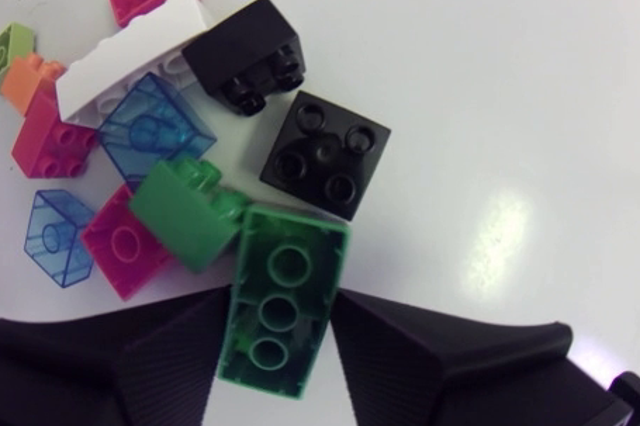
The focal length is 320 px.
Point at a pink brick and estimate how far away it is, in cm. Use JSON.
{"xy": [125, 249], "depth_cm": 10.6}
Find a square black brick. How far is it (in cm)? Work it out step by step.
Pixel: (332, 141)
Endpoints: (278, 133), (372, 176)
Size in the image = √((372 - 278)² + (176 - 133)²) = 103 px
True size ≈ 3.2 cm
Depth = focal length × true size / size in the image = 320 × 3.2 / 103 = 9.9 cm
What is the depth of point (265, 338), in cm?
12.5
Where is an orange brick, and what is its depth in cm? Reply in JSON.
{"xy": [33, 76], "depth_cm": 9.6}
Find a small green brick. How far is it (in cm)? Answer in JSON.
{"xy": [189, 211], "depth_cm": 9.2}
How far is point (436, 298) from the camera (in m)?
0.11
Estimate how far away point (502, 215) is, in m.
0.11
